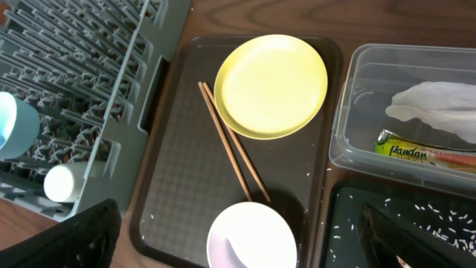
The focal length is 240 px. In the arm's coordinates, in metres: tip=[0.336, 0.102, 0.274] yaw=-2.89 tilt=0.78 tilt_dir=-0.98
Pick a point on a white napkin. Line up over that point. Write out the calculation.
White napkin: at (439, 103)
Spot straight below the gripper: (296, 210)
Gap right in the image ~ 0.187 m
Gap up in the image ~ 0.132 m
Image right, in the arm's axes = (cos(yaw), sin(yaw)) = (cos(-2.89), sin(-2.89)) = (-0.969, -0.249)
Image up, in the arm's axes = (-sin(yaw), cos(yaw)) = (0.249, -0.969)
Move = gap right * image right + gap up * image up = 0.187 * (-0.969, -0.249) + 0.132 * (0.249, -0.969) = (-0.148, -0.174) m
New position = tip + move = (0.336, 0.102) + (-0.148, -0.174) = (0.188, -0.072) m
Distance to move = sqrt((-0.148)**2 + (-0.174)**2) = 0.228 m
Lined up before moving (within 0.02 m)? 0.228 >= 0.02, so no
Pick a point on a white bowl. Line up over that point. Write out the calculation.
White bowl: at (250, 241)
Spot straight below the gripper: (296, 210)
Gap right in the image ~ -0.066 m
Gap up in the image ~ -0.042 m
Image right, in the arm's axes = (cos(yaw), sin(yaw)) = (cos(-2.89), sin(-2.89)) = (-0.969, -0.249)
Image up, in the arm's axes = (-sin(yaw), cos(yaw)) = (0.249, -0.969)
Move = gap right * image right + gap up * image up = -0.066 * (-0.969, -0.249) + (-0.042) * (0.249, -0.969) = (0.053, 0.057) m
New position = tip + move = (0.336, 0.102) + (0.053, 0.057) = (0.389, 0.159) m
Distance to move = sqrt(0.053**2 + 0.057**2) = 0.078 m
Lined up before moving (within 0.02 m)? 0.078 >= 0.02, so no
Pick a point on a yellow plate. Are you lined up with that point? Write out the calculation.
Yellow plate: at (271, 77)
Spot straight below the gripper: (296, 210)
Gap right in the image ~ -0.027 m
Gap up in the image ~ 0.217 m
Image right, in the arm's axes = (cos(yaw), sin(yaw)) = (cos(-2.89), sin(-2.89)) = (-0.969, -0.249)
Image up, in the arm's axes = (-sin(yaw), cos(yaw)) = (0.249, -0.969)
Move = gap right * image right + gap up * image up = -0.027 * (-0.969, -0.249) + 0.217 * (0.249, -0.969) = (0.080, -0.204) m
New position = tip + move = (0.336, 0.102) + (0.080, -0.204) = (0.416, -0.102) m
Distance to move = sqrt(0.080**2 + (-0.204)**2) = 0.219 m
Lined up (within 0.02 m)? 0.219 >= 0.02, so no
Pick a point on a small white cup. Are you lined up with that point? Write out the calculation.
Small white cup: at (63, 182)
Spot straight below the gripper: (296, 210)
Gap right in the image ~ -0.335 m
Gap up in the image ~ 0.038 m
Image right, in the arm's axes = (cos(yaw), sin(yaw)) = (cos(-2.89), sin(-2.89)) = (-0.969, -0.249)
Image up, in the arm's axes = (-sin(yaw), cos(yaw)) = (0.249, -0.969)
Move = gap right * image right + gap up * image up = -0.335 * (-0.969, -0.249) + 0.038 * (0.249, -0.969) = (0.334, 0.047) m
New position = tip + move = (0.336, 0.102) + (0.334, 0.047) = (0.670, 0.149) m
Distance to move = sqrt(0.334**2 + 0.047**2) = 0.337 m
Lined up (within 0.02 m)? 0.337 >= 0.02, so no
